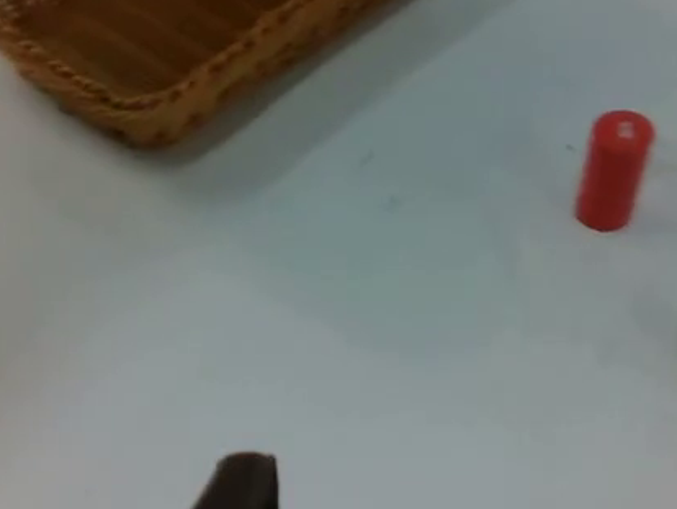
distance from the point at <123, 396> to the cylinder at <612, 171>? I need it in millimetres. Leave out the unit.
251
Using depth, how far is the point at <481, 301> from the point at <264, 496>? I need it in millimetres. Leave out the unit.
384
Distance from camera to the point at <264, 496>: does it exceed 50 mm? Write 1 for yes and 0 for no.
1
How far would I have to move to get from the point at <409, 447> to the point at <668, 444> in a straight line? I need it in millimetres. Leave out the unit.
108
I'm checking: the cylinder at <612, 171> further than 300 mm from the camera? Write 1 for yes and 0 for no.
1
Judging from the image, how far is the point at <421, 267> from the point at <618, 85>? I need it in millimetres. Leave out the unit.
181
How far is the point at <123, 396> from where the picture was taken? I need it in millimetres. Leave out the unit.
447
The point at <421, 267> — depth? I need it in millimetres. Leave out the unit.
492
